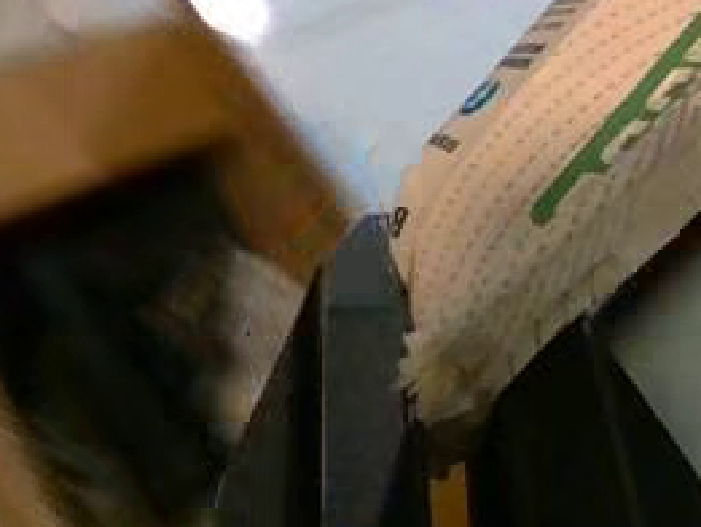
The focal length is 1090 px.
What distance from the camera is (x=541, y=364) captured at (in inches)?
2.92

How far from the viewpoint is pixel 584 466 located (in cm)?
7.2

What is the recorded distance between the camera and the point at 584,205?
0.073 metres

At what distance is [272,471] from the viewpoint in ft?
0.241

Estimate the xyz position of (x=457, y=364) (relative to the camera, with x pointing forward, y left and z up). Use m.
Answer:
(0.076, -0.007, -0.007)

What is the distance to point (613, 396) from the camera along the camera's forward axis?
0.074 m

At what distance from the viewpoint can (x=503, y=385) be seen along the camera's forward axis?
0.076 meters

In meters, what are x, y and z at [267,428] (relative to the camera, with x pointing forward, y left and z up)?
(0.077, 0.006, -0.011)

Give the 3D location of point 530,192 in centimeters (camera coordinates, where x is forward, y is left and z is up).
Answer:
(7.5, -1.2, 0.5)

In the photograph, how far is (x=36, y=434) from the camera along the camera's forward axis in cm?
53.3

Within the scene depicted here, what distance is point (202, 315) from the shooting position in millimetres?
601

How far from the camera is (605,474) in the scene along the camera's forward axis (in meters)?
0.072
